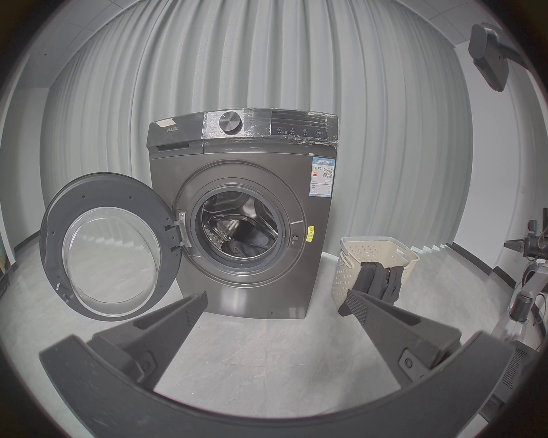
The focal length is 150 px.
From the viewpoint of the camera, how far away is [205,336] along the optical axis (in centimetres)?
52.1

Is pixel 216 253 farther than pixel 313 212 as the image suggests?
Yes

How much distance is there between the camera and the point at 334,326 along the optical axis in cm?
59.4

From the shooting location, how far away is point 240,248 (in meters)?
0.68

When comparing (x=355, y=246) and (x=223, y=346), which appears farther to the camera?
(x=355, y=246)

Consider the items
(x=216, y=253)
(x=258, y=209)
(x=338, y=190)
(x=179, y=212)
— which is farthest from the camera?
(x=338, y=190)

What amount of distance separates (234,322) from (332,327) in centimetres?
47.8

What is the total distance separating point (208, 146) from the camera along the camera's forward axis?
0.38m

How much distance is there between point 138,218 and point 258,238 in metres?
0.58

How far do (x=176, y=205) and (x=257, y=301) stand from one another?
0.49 metres

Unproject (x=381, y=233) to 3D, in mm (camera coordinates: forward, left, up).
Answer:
(1085, -913, -126)

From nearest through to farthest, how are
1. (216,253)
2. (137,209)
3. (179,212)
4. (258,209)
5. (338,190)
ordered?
(137,209), (179,212), (216,253), (258,209), (338,190)

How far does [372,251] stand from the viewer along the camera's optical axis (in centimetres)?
76.9

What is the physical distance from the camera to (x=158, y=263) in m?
0.40

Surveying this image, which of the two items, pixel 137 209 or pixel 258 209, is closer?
pixel 137 209

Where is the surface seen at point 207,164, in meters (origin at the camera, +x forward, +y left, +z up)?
(0.396, 0.193, 0.157)

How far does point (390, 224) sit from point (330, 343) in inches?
42.49

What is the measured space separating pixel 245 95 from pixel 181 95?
1.454 ft

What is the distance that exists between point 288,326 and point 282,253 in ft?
1.35

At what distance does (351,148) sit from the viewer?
2.899ft

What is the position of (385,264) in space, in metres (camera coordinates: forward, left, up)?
(0.761, -0.695, -0.287)

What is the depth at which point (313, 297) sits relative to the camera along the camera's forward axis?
783mm

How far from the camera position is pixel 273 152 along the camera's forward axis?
0.38 m
